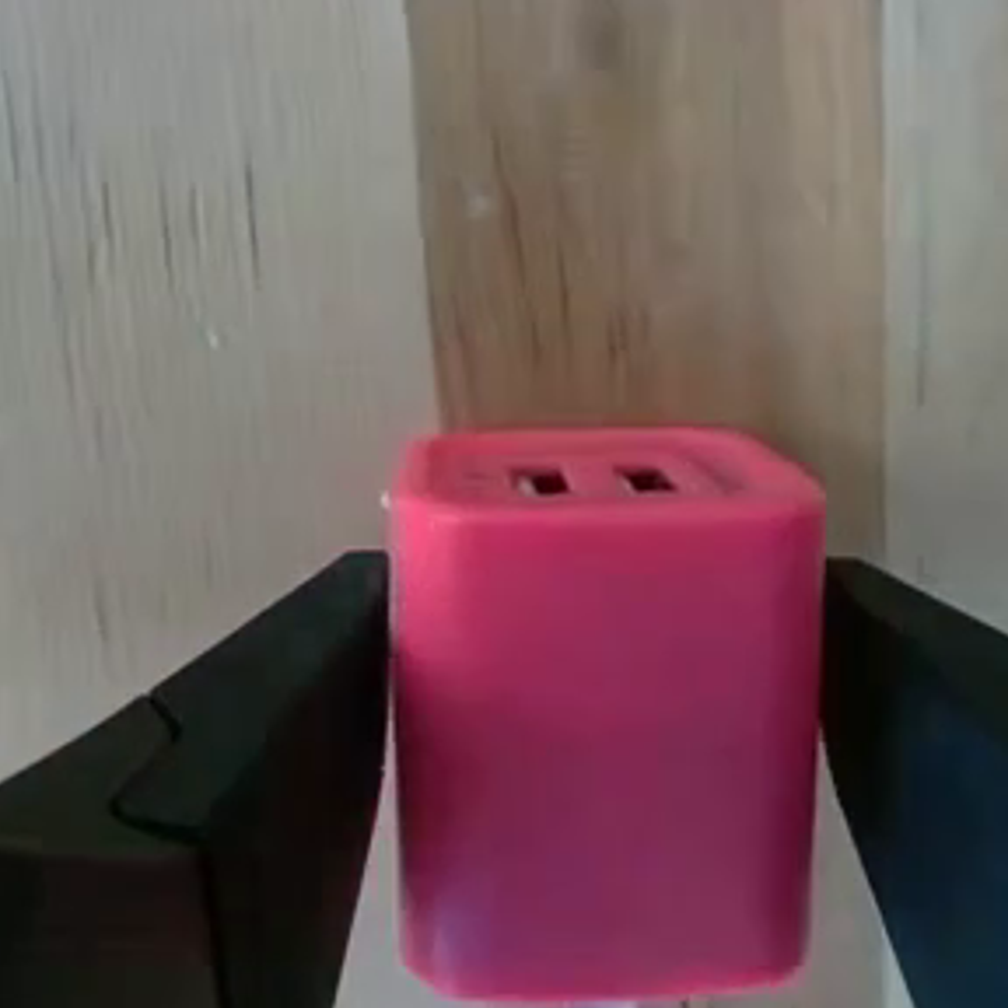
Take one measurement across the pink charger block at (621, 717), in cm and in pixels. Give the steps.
Physical span ~ 3.1 cm
Edge pixels: (397, 717), (813, 717)
Span in the image = 813 - 397 = 416 px
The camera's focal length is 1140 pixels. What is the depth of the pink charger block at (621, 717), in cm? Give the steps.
Depth = focal length * physical span / span in the image = 1140 * 3.1 / 416 = 8.5 cm
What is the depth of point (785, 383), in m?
0.111
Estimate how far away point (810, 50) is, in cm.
10.5
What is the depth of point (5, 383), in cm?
10.7
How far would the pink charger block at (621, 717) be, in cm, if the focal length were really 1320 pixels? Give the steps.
Depth = focal length * physical span / span in the image = 1320 * 3.1 / 416 = 9.8 cm
